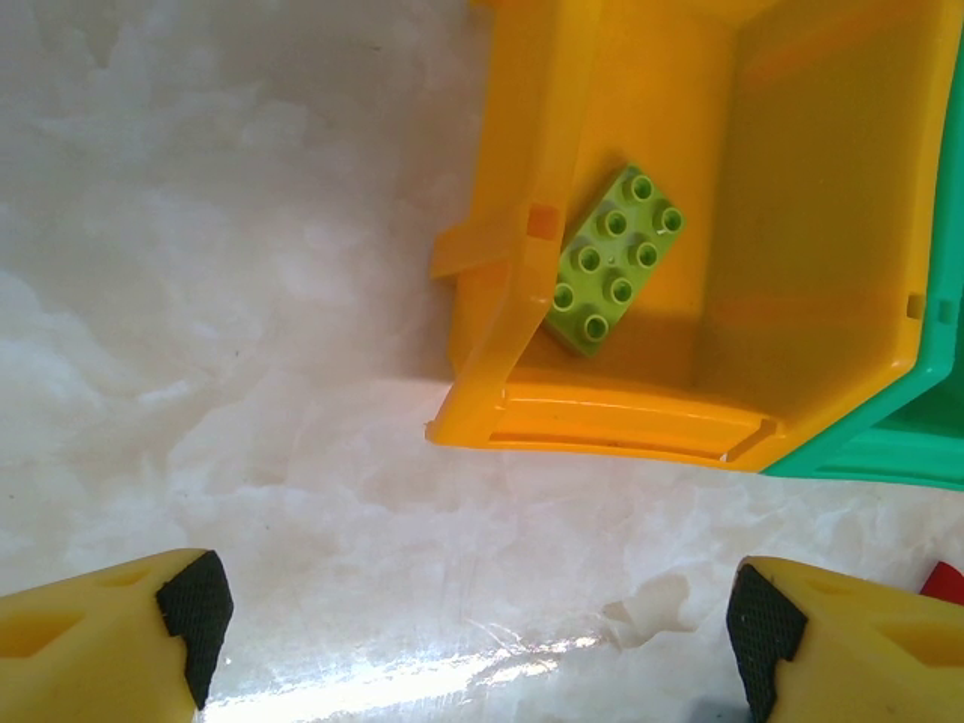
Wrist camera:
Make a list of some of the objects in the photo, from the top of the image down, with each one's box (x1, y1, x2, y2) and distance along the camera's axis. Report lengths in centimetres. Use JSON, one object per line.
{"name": "orange plastic bin", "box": [428, 0, 964, 471], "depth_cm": 20.4}
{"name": "teal plastic bin", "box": [765, 44, 964, 490], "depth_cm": 21.1}
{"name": "green toy brick", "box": [545, 166, 685, 357], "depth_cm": 20.3}
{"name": "red plastic object", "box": [920, 562, 964, 606], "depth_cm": 28.1}

